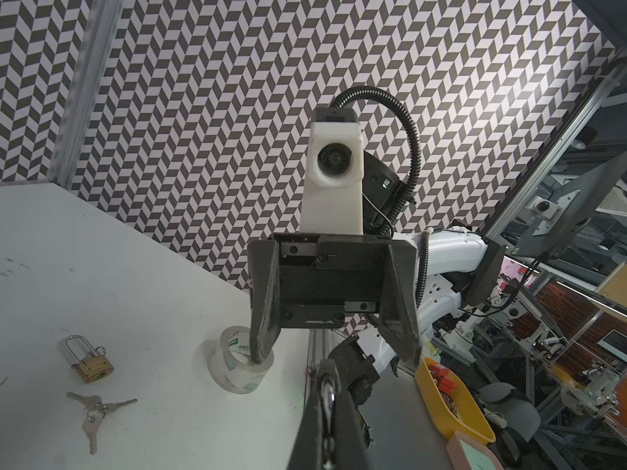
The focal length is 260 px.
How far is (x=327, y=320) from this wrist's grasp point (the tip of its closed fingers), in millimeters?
112

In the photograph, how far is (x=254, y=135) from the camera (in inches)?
26.88

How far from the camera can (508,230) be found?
757mm

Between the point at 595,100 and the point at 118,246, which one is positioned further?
the point at 595,100

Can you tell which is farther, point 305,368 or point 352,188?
point 305,368

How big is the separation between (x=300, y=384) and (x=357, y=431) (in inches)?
19.81

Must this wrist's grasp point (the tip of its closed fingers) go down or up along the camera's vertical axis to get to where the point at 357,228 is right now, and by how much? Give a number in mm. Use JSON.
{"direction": "up", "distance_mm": 63}

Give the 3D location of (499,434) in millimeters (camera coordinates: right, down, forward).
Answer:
(673, 678, 876)

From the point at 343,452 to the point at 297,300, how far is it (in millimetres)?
144

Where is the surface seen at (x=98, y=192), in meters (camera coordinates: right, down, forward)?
(-0.559, -0.097, 0.714)

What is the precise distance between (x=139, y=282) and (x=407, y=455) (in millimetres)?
619

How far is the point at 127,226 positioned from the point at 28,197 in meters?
0.16

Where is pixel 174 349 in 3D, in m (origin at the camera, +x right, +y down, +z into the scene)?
(-0.228, 0.181, 0.428)

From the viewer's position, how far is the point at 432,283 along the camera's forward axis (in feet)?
1.48

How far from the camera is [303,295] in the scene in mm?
204

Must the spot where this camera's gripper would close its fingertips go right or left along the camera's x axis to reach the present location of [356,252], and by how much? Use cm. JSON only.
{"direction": "right", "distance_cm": 3.0}

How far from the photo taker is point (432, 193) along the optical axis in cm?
70.5

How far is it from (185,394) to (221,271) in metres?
0.42

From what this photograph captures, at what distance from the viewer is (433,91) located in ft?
2.14

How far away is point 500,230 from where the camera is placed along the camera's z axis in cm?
69.5

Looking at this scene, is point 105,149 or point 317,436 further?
point 105,149

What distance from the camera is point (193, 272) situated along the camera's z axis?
0.64 metres

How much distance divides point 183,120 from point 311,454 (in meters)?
0.76

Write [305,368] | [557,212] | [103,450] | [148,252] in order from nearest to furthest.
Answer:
1. [103,450]
2. [305,368]
3. [148,252]
4. [557,212]

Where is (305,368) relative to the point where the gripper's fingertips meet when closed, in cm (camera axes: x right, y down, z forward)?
(-1.9, 22.1, 47.3)

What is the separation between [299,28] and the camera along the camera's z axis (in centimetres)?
63.0

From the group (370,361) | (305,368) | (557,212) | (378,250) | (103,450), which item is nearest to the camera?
(378,250)
